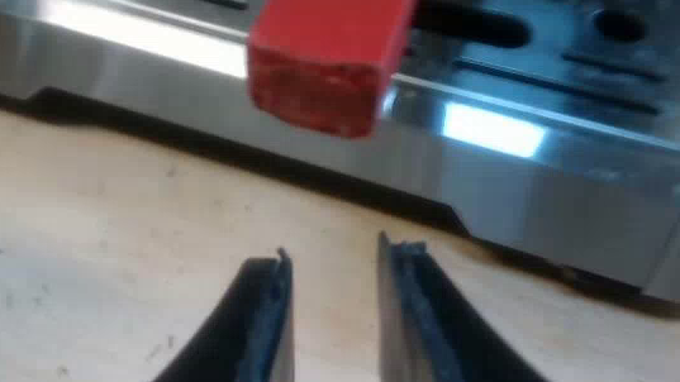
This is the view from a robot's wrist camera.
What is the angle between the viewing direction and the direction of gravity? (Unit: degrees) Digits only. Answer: 39
